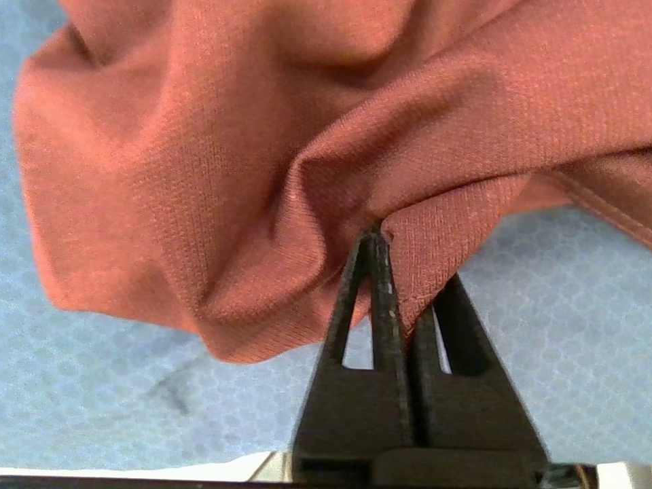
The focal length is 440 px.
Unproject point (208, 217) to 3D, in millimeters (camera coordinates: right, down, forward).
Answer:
(-31, -7, 118)

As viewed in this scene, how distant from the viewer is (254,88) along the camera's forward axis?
0.107 metres

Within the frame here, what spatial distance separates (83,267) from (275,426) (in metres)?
0.086

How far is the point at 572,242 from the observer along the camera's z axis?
142 millimetres

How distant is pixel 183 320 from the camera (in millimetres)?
142

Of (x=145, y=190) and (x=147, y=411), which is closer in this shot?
(x=145, y=190)

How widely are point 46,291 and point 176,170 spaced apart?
6.2 centimetres

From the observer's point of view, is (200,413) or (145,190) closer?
(145,190)

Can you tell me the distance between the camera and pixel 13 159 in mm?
131

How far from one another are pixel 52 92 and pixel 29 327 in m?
0.076

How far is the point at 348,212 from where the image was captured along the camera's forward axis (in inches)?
4.94

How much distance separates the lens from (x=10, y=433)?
0.517ft

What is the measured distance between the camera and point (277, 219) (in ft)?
0.419

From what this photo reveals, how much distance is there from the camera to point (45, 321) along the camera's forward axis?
0.472 feet

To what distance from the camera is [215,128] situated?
10.8 cm

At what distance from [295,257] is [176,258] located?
1.23 inches

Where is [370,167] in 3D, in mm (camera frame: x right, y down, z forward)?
(12, -21, 121)

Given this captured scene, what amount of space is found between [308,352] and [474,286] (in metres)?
0.061

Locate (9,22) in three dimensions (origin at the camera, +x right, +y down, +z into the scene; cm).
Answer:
(-8.3, -5.9, 12.3)

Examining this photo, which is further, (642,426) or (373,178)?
(642,426)

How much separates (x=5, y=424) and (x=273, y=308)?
0.106 metres
